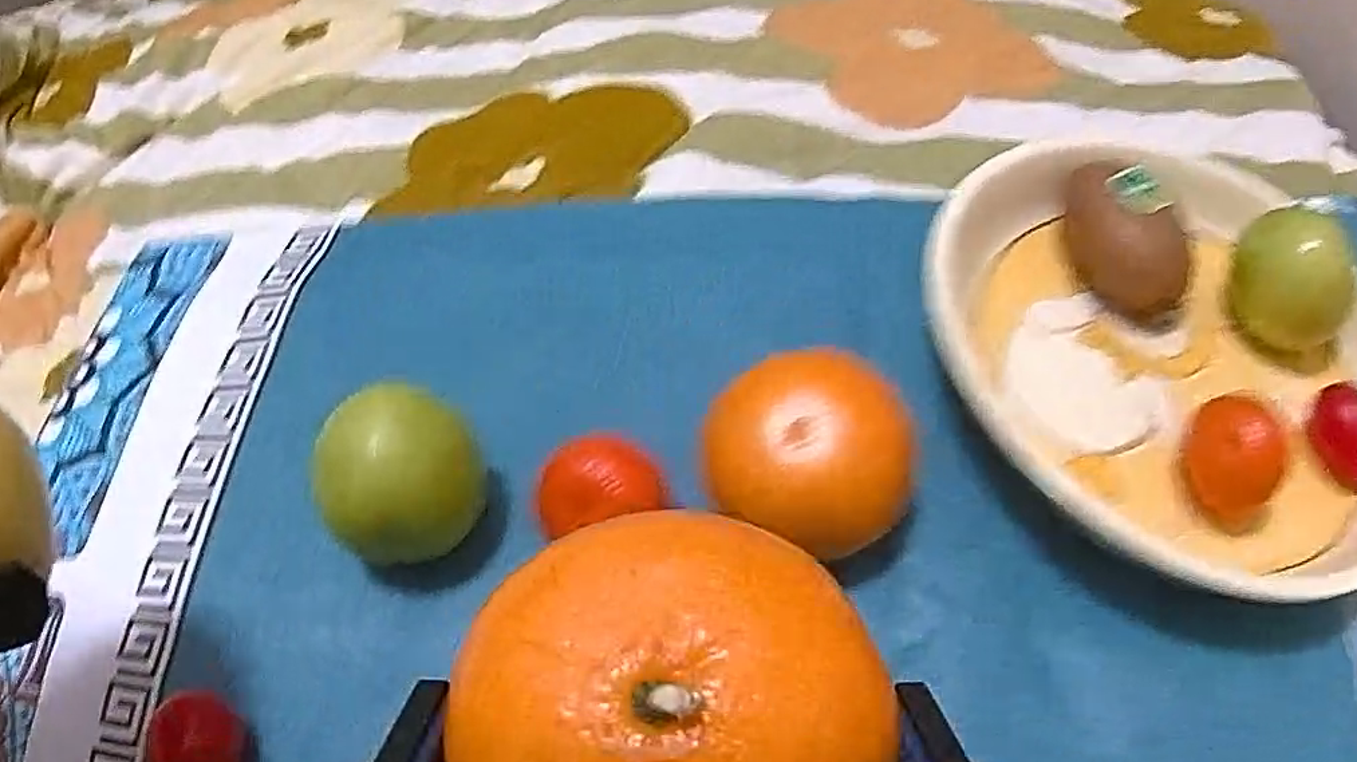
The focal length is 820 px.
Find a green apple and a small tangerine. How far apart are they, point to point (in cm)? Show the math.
Green apple: at (395, 472), depth ≈ 21.2 cm
Small tangerine: at (599, 482), depth ≈ 21.6 cm
Difference across the image ≈ 5.5 cm
Depth difference = 21.6 - 21.2 = 0.4 cm
Total distance = sqrt(difference across the image^2 + depth difference^2) = sqrt(5.5^2 + 0.4^2) = 5.5 cm
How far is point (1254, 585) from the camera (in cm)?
17.4
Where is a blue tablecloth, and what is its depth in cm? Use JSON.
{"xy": [1132, 718], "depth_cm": 19.6}
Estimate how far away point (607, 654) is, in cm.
9.3
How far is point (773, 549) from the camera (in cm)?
10.4
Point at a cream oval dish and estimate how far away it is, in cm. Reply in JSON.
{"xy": [958, 301], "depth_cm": 24.1}
